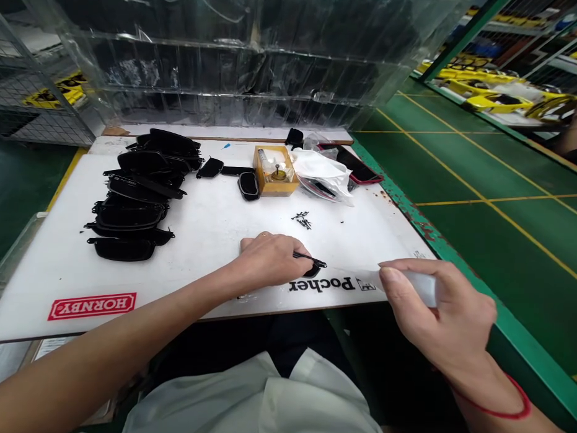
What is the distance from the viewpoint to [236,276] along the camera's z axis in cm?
16.3

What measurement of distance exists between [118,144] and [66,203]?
0.688 feet

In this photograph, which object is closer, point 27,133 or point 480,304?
point 480,304

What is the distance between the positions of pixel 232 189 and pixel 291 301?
0.25 metres

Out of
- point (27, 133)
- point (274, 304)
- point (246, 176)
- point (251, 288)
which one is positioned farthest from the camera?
point (27, 133)

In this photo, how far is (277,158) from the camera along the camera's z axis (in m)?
0.37

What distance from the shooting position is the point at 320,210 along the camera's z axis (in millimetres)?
369

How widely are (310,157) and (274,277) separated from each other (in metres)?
0.30

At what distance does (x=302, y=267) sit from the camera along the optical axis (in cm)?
21.5

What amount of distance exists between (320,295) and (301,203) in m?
0.20

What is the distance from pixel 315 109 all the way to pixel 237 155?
0.25 m

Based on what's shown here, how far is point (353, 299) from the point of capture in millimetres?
287

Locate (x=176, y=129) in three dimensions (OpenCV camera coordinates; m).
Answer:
(-0.266, -0.276, 0.410)

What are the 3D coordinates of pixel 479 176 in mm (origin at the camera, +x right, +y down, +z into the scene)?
(483, -139, 637)

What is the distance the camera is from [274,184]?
12.59 inches

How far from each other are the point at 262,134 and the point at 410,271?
0.47 meters

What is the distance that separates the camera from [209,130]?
43.7cm

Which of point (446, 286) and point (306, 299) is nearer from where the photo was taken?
point (446, 286)

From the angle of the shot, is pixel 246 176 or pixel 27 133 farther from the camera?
pixel 27 133

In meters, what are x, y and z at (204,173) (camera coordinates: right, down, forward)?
(-0.159, -0.110, 0.340)

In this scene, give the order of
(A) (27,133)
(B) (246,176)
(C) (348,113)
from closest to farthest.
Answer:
(B) (246,176)
(C) (348,113)
(A) (27,133)

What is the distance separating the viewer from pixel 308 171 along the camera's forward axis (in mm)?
362

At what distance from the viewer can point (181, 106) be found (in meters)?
0.38
